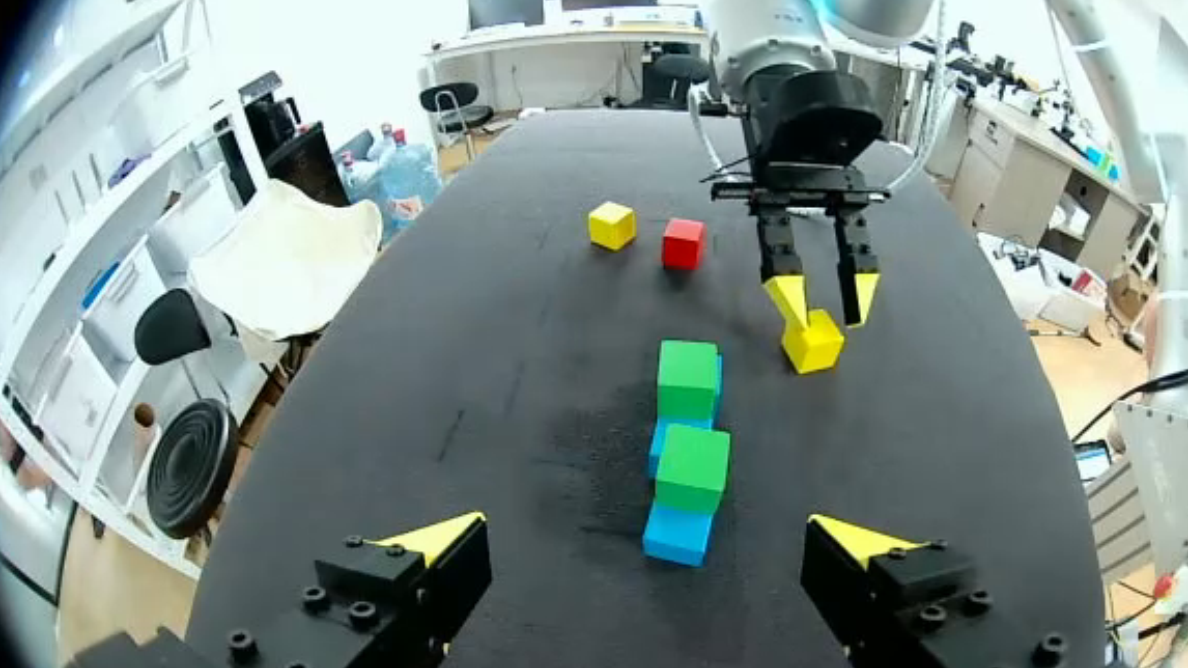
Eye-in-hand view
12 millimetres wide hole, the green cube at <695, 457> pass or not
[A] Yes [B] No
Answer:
[B] No
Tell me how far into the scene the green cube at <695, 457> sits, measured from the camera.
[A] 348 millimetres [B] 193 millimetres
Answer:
[B] 193 millimetres
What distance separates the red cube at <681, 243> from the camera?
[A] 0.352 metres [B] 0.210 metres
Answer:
[A] 0.352 metres
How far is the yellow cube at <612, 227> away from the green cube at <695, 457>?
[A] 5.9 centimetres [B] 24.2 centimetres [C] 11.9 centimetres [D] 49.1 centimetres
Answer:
[B] 24.2 centimetres
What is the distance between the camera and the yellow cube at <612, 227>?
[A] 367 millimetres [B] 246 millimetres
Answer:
[A] 367 millimetres
